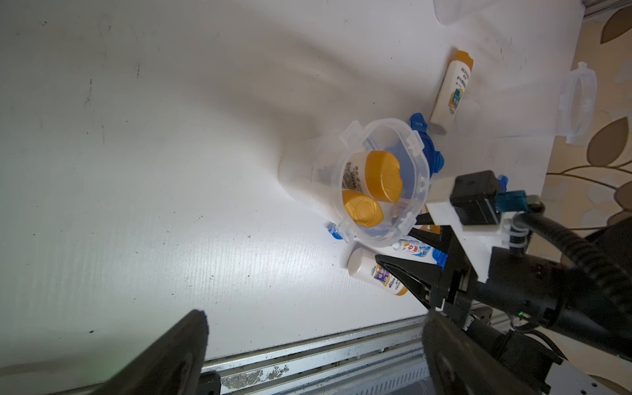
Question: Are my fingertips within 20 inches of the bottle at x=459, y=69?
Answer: Yes

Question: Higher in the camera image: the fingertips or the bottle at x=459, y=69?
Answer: The bottle at x=459, y=69

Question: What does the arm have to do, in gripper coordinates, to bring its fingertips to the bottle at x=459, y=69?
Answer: Right by 8.6 inches, then up by 3.9 inches, then forward by 12.4 inches

